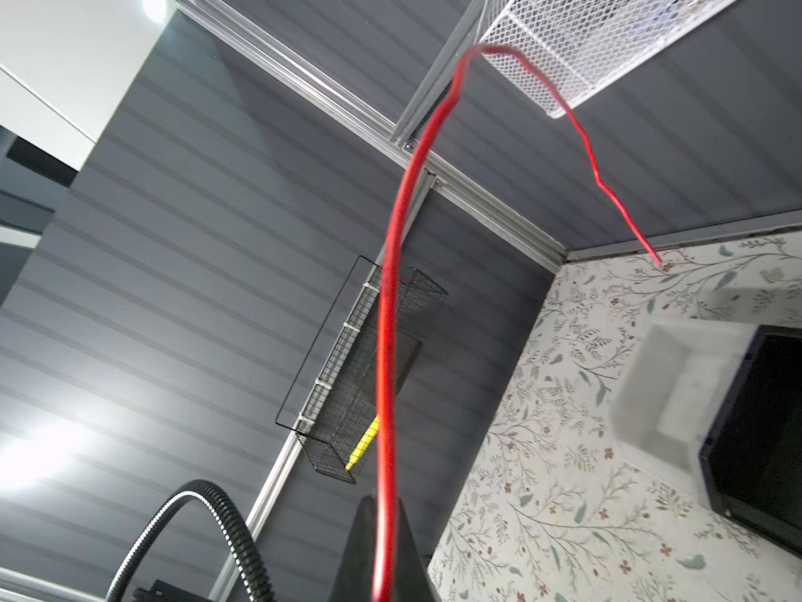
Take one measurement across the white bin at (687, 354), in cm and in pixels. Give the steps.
Actual span ≈ 18.0 cm
Opposite edges: (654, 475), (695, 320)
Apparent span = sqrt((695 - 654)^2 + (475 - 320)^2) = 160 px
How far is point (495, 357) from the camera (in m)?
0.855
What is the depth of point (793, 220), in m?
0.457
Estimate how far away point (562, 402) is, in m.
0.648
